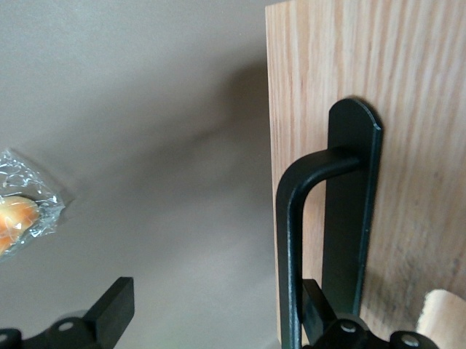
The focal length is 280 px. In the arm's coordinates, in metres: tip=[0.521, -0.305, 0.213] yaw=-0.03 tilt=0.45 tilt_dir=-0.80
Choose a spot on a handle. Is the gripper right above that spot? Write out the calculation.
Handle: pixel (292, 241)
Spot straight below the gripper: (167, 148)
Error right in the picture ≈ 0.029 m
Error up in the picture ≈ 0.038 m (measured in the arm's xy plane; from this camera angle, the point appears below the landing spot)
Picture right, in the arm's axes = (cos(yaw), sin(yaw)) = (cos(-0.03), sin(-0.03)) = (1.000, -0.030)
Picture up, in the arm's axes = (-sin(yaw), cos(yaw)) = (0.030, 1.000)
Move = error right × picture right + error up × picture up = 0.029 × (1.000, -0.030) + 0.038 × (0.030, 1.000) = (0.030, 0.037) m
Goal = tip + move = (0.521, -0.305) + (0.030, 0.037) = (0.551, -0.268) m
Distance to move = √(0.030² + 0.037²) = 0.048 m
Lined up (within 0.02 m)? 0.048 ≥ 0.02, so no
